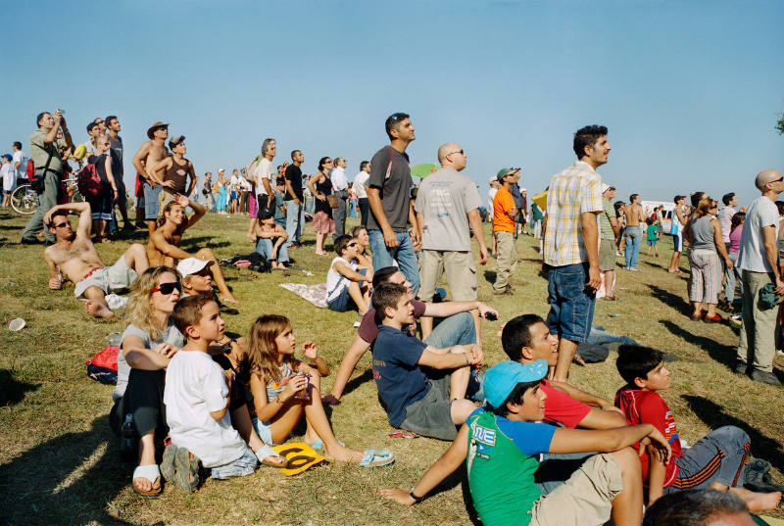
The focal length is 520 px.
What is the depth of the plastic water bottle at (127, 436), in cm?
366.6
